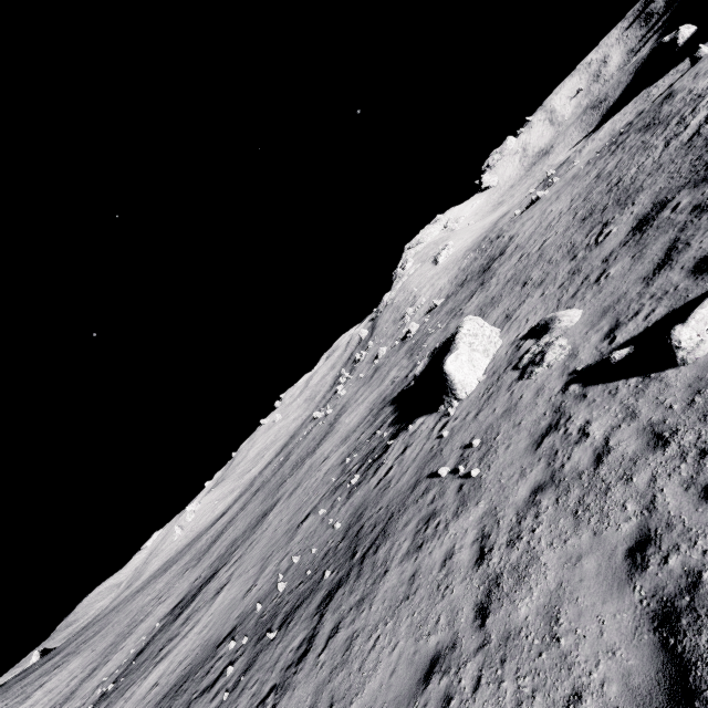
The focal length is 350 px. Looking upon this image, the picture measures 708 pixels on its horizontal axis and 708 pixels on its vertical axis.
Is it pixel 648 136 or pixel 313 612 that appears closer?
pixel 313 612

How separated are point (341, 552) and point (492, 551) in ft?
24.6

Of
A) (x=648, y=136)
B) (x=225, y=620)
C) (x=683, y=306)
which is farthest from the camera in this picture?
(x=648, y=136)

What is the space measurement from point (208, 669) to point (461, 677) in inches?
530

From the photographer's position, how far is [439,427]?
15.4 m

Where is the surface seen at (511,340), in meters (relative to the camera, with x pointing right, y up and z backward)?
(7.72, 0.68, -17.34)

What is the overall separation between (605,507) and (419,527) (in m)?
5.39

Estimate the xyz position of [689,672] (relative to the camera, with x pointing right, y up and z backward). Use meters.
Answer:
(3.66, -3.47, -3.86)

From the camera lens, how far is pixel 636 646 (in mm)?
4387

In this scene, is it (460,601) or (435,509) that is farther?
(435,509)

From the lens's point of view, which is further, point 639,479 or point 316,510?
point 316,510

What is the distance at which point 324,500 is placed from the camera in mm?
20766

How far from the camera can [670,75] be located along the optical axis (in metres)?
51.3

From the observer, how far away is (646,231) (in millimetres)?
14664

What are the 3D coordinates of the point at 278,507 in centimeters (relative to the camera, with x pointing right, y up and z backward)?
(-648, -1309, -3025)

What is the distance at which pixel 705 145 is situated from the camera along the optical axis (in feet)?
56.6

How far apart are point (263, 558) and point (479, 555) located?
17515 millimetres

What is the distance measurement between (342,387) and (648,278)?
6812 cm

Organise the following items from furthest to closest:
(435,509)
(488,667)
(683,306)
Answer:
1. (435,509)
2. (683,306)
3. (488,667)

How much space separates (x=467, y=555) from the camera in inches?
311

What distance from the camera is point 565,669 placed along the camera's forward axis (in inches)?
188

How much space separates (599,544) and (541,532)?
1.18m

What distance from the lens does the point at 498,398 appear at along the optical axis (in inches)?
514
